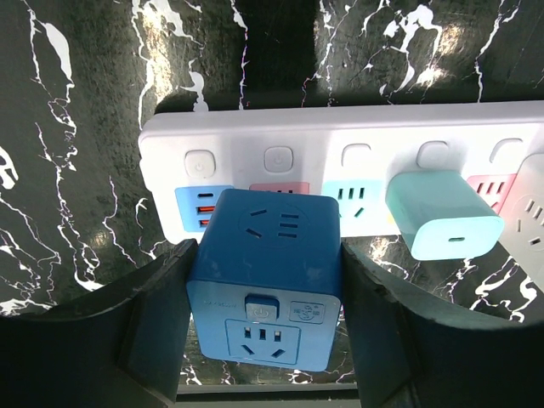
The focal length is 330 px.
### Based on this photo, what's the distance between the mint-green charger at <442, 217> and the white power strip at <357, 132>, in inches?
Roughly 2.3 in.

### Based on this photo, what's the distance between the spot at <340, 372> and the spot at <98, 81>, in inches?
Roughly 14.8 in.

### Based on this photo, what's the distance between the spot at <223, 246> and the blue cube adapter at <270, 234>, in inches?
Roughly 0.8 in.

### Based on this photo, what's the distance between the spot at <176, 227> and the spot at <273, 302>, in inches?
Roughly 4.1 in.

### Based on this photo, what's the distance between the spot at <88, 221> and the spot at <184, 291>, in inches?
Roughly 6.0 in.

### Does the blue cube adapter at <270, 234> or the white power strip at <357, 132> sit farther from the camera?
It's the white power strip.

